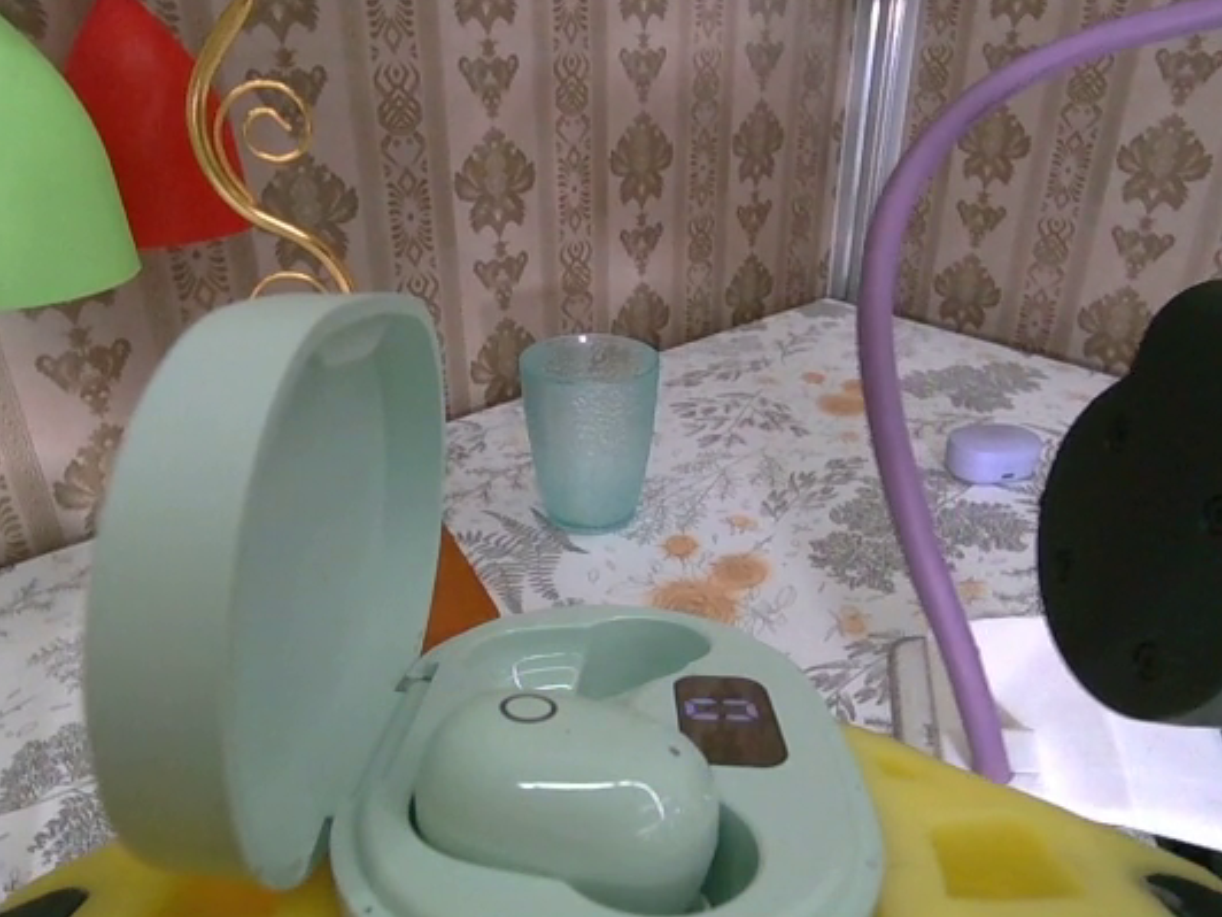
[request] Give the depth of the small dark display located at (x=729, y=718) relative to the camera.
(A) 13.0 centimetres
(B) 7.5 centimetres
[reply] B
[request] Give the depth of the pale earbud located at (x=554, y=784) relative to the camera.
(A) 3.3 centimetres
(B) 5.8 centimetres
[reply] B
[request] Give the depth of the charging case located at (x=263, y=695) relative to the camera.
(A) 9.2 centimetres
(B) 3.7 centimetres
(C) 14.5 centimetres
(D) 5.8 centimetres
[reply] D
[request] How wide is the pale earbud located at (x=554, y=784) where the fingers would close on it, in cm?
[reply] 1.2 centimetres.
